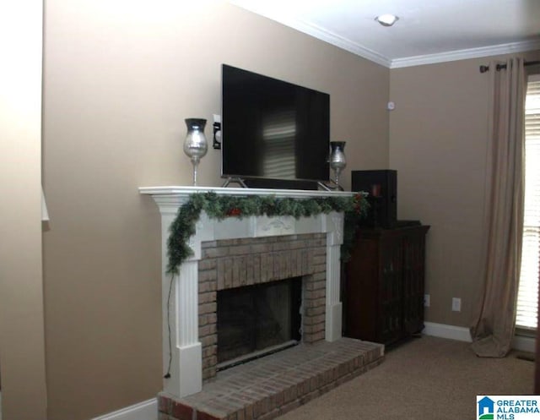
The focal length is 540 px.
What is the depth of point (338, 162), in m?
4.10
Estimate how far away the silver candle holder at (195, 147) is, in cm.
296.3
